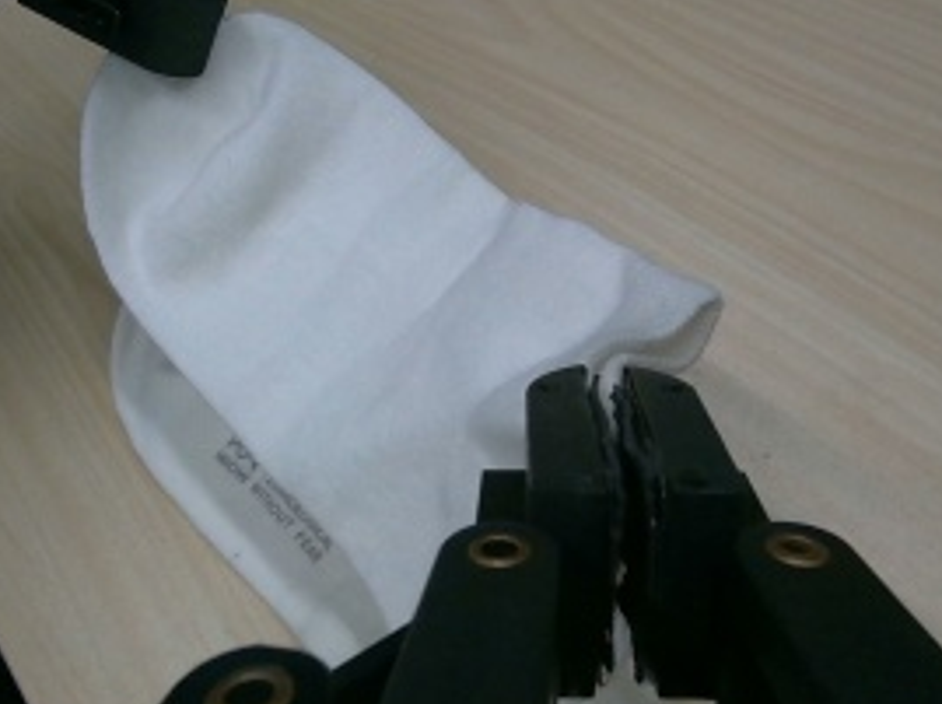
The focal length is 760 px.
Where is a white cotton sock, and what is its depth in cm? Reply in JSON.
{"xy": [355, 295], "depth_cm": 18.2}
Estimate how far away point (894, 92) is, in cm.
23.8
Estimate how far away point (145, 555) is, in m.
0.194
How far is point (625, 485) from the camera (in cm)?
9.2
